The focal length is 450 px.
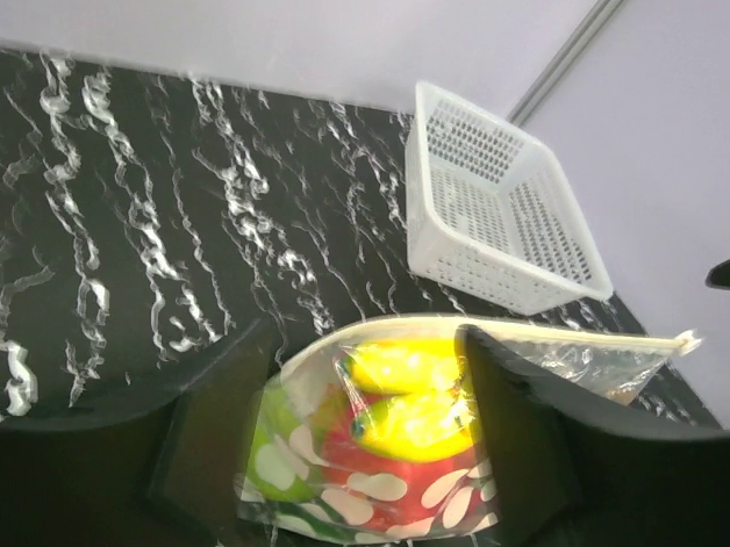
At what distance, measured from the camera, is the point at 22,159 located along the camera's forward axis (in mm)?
412

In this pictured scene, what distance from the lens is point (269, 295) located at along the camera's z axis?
44.1cm

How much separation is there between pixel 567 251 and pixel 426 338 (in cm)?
48.4

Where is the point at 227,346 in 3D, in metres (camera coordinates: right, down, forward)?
(-0.040, 0.021, 0.132)

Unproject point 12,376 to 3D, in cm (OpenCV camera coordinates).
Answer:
(-23.8, 7.0, 30.4)

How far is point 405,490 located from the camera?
0.220m

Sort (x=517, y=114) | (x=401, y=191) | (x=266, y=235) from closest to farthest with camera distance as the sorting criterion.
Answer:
(x=266, y=235)
(x=401, y=191)
(x=517, y=114)

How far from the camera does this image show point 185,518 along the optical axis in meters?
0.097

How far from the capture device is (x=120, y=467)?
72mm

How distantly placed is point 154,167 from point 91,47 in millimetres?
197

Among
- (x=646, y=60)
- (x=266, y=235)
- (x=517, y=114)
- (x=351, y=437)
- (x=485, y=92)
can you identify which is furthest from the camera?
(x=517, y=114)

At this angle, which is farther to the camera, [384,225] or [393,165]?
[393,165]

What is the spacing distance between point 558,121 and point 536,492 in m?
0.944

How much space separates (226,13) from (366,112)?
0.273m

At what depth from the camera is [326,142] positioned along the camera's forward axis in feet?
2.145

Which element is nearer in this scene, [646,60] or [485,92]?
[646,60]

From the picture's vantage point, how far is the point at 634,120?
786 millimetres

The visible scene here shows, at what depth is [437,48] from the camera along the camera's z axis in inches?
29.41

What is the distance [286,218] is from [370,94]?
14.27 inches

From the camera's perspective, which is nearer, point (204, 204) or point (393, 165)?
point (204, 204)

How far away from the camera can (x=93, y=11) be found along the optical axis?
50.7 centimetres

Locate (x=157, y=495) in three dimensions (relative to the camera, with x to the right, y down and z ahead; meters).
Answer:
(-0.039, 0.042, 0.084)

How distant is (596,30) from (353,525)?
3.013 ft
